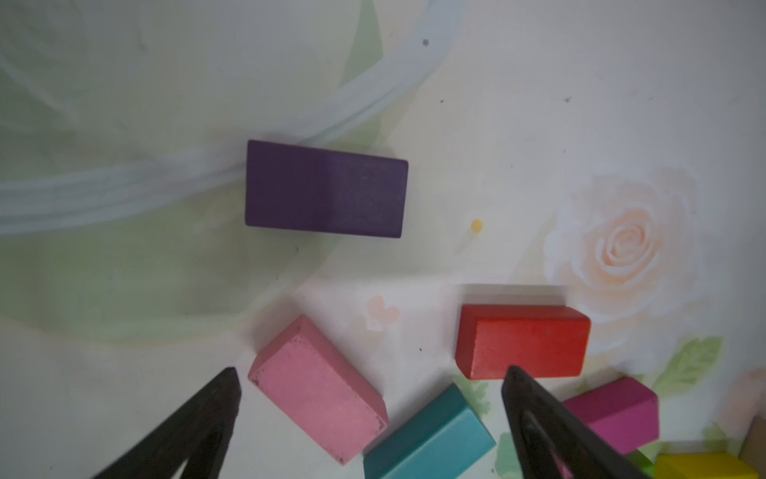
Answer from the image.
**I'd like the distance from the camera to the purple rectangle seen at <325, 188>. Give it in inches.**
The camera is 4in from the purple rectangle seen at <325, 188>.

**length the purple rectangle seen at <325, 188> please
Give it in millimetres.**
around 60mm

